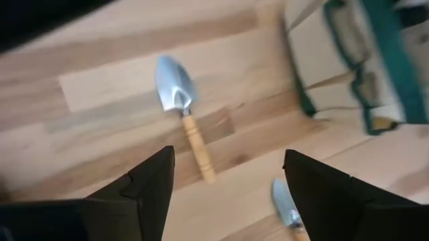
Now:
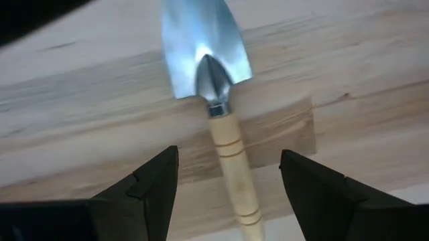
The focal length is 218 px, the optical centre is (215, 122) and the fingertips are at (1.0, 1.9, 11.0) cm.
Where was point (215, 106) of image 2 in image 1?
[184, 112]
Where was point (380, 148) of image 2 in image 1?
[264, 128]
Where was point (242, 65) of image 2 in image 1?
[194, 93]
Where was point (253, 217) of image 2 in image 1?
[208, 166]
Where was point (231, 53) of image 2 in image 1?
[188, 88]
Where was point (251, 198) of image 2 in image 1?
[205, 155]
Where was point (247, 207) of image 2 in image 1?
[204, 159]
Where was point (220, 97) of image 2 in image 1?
[185, 107]
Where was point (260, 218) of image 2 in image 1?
[213, 166]
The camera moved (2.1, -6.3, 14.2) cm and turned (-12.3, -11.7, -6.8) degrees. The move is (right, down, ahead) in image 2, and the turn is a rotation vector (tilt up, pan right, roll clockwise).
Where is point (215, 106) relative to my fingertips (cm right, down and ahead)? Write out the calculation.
In image 1: (184, 112)
Lens distortion: small
Corrected for the turn = (184, 112) rotated by (12.3, 11.7, 6.8) degrees = (233, 63)
Shift in y = 63 − 106 = -43 px
Pixels from centre = 63 − 122 = -59 px
Depth = (focal length × move down − pixels from centre × move ahead) ÷ shift = (218 × (-6.3) − (-59) × 14.2) ÷ (-43) = (-1373.4 − (-837.8)) ÷ (-43) = -535.6 ÷ (-43) = 12.5 cm
Right of the camera = (x − centre x) × depth ÷ focal length = (215 − 215) × 12.5 ÷ 218 = 0.0 cm
Down from the camera = (y − centre y) × depth ÷ focal length = (106 − 122) × 12.5 ÷ 218 = -0.9 cm
From the fingertips = (right, down, depth) − fingertips = (0.0, -0.9, 12.5) − (1.0, 1.9, 11.0) = (-1.0, -2.8, 1.5) cm
Would closing now pinch that exact spot? no
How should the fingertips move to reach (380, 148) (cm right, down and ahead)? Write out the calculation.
In image 1: (264, 128)
Lens distortion: small
Corrected for the turn = (264, 128) rotated by (12.3, 11.7, 6.8) degrees = (317, 89)
Shift in x = 317 − 380 = -63 px
Pixels from centre = 317 − 215 = 102 px
Depth = (focal length × move right − pixels from centre × move ahead) ÷ shift = (218 × 2.1 − 102 × 14.2) ÷ (-63) = (457.8 − 1448.4) ÷ (-63) = -990.6 ÷ (-63) = 15.7 cm
Right of the camera = (x − centre x) × depth ÷ focal length = (380 − 215) × 15.7 ÷ 218 = 11.9 cm
Down from the camera = (y − centre y) × depth ÷ focal length = (148 − 122) × 15.7 ÷ 218 = 1.9 cm
From the fingertips = (right, down, depth) − fingertips = (11.9, 1.9, 15.7) − (1.0, 1.9, 11.0) = (10.9, 0.0, 4.7) cm
Would closing now pinch that exact spot? no
